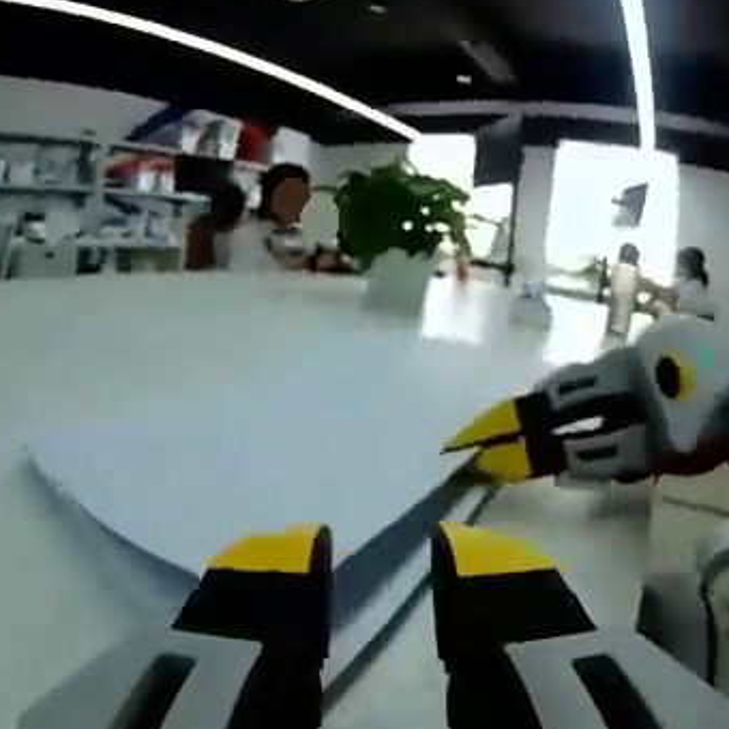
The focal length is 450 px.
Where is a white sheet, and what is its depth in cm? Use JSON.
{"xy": [322, 440], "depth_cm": 28.1}
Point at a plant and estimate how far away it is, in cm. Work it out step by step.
Pixel: (393, 209)
Opposite edges: (342, 221), (465, 200)
Span in pixels = √((465 - 342)² + (221 - 200)²) = 125 px
Real span ≈ 26.1 cm
Depth = focal length · real span / span in pixels = 450 · 26.1 / 125 = 94.0 cm
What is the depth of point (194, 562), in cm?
14.4
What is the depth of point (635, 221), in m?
2.69
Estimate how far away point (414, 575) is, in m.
0.16
